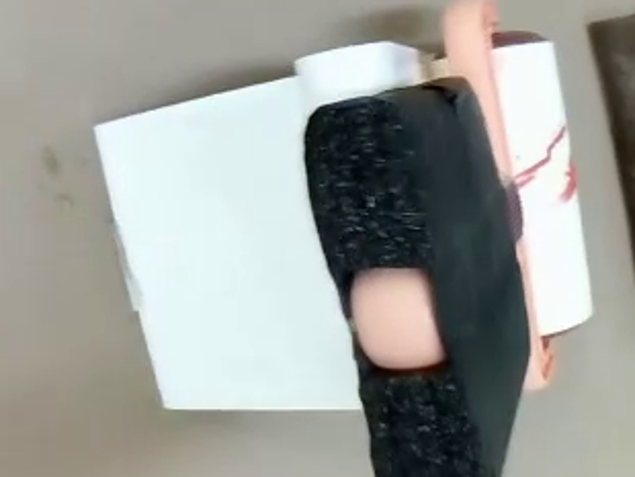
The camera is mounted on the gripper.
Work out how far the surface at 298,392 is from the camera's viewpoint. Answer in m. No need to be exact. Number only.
0.23

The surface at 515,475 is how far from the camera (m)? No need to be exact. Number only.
0.32

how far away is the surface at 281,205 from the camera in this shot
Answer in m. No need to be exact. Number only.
0.21

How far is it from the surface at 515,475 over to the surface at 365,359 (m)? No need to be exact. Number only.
0.22

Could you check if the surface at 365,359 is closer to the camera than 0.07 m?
no

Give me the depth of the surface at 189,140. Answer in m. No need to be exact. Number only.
0.23

